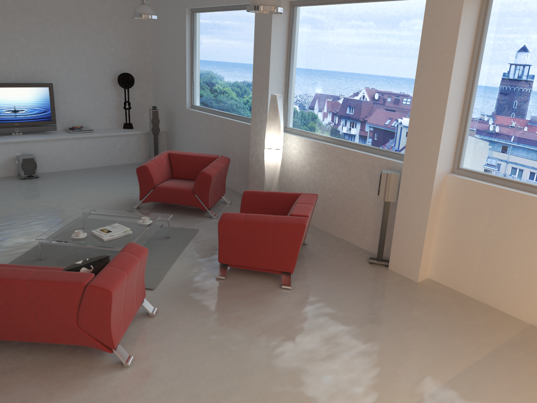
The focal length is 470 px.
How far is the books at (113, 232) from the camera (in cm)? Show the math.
Edges: (91, 231), (131, 233)
Physical span ≈ 46.0 cm
Span in the image = √((131 - 91)² + (233 - 231)²) = 40 px
Distance = focal length · physical span / span in the image = 470 · 46.0 / 40 = 540.5 cm
